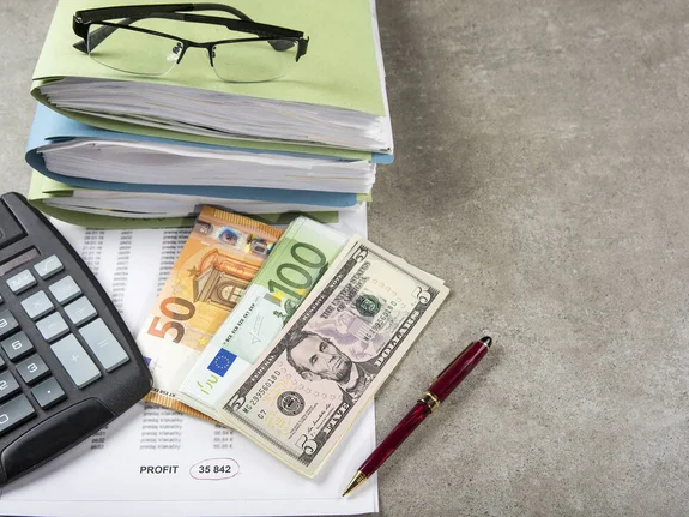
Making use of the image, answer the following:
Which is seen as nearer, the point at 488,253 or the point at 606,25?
the point at 488,253

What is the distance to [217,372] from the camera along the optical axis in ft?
1.94

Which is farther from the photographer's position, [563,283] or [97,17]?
[563,283]

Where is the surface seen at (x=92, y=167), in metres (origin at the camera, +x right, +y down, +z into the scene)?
(-0.22, -0.08, 0.59)

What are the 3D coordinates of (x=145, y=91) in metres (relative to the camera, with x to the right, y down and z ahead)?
(-0.16, -0.13, 0.54)

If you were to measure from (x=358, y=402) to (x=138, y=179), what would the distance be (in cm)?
28

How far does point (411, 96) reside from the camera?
2.44 ft

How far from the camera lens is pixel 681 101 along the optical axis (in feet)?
2.42

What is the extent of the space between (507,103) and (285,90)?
0.29 m

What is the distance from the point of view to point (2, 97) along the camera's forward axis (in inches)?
28.4

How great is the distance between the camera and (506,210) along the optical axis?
68cm

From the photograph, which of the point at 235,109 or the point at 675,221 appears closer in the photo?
the point at 235,109

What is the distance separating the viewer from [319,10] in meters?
0.61

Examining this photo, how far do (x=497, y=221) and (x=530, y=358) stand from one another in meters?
0.14

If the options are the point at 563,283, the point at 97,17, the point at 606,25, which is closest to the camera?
the point at 97,17

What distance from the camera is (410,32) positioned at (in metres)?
0.78

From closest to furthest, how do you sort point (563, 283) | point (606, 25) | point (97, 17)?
point (97, 17)
point (563, 283)
point (606, 25)

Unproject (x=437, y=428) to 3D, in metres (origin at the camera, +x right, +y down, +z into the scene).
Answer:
(0.08, 0.15, 0.58)

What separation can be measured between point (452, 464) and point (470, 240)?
0.71 feet

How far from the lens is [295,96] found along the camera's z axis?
548mm

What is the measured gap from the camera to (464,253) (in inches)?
26.0

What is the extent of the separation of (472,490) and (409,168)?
0.32 metres

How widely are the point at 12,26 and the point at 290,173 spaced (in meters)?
0.40
